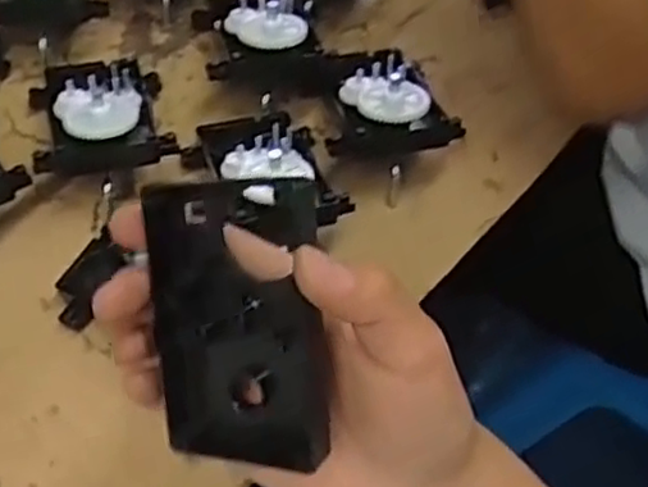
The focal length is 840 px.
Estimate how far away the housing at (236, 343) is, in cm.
30.1
